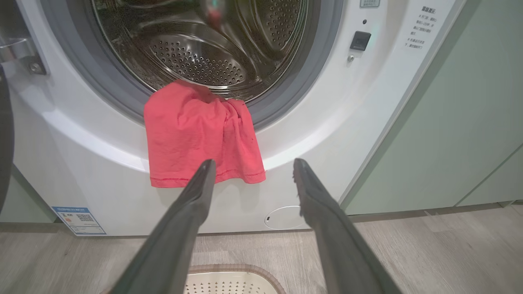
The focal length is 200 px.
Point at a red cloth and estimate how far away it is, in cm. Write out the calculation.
Pixel: (198, 123)
Edges: (146, 135), (254, 129)
Apparent span = √((254 − 146)² + (135 − 129)²) = 108 px
Physical span ≈ 15.7 cm
Distance from the camera = focal length × physical span ÷ apparent span = 200 × 15.7 ÷ 108 = 29.1 cm
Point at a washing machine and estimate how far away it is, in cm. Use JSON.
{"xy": [322, 60], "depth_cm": 27.0}
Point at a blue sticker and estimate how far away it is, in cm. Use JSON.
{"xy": [77, 217], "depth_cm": 39.4}
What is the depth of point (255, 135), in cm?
31.5
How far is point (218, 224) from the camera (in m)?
0.470
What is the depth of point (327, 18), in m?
0.238
